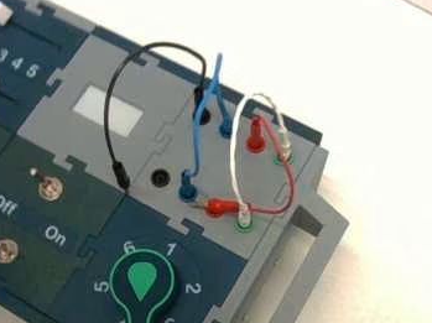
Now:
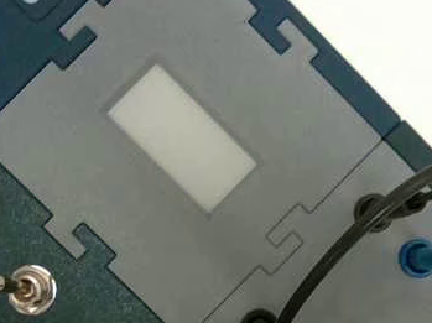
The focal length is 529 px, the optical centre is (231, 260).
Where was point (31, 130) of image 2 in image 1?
[40, 124]
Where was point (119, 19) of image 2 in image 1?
[70, 71]
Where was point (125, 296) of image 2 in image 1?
[94, 181]
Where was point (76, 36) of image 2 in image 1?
[53, 83]
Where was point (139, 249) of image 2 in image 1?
[97, 160]
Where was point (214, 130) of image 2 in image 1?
[121, 103]
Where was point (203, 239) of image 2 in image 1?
[125, 148]
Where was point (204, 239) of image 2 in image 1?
[126, 148]
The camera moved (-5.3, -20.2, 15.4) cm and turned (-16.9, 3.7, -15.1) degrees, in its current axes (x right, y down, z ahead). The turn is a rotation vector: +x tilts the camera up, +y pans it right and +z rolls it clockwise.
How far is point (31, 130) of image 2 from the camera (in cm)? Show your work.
Match in image 1: (40, 124)
Lens distortion: small
With the camera's turn undone = (40, 124) rotated by (16.9, -3.7, 15.1) degrees = (41, -129)
Disparity in y = -129 - 130 = -259 px
Pixels from centre = -129 - 260 = -389 px
Depth = (focal length · move down - pixels from centre · move ahead) / disparity = (529 · (-20.2) - (-389) · 15.4) / (-259) = (-10685.8 - (-5990.6)) / (-259) = -4695.2 / (-259) = 18.1 cm
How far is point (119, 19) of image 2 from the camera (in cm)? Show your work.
Match in image 1: (70, 71)
Lens distortion: small
With the camera's turn undone = (70, 71) rotated by (16.9, -3.7, 15.1) degrees = (88, -189)
Disparity in y = -189 - 19 = -208 px
Pixels from centre = -189 - 260 = -449 px
Depth = (focal length · move down - pixels from centre · move ahead) / disparity = (529 · (-20.2) - (-449) · 15.4) / (-208) = (-10685.8 - (-6914.6)) / (-208) = -3771.2 / (-208) = 18.1 cm
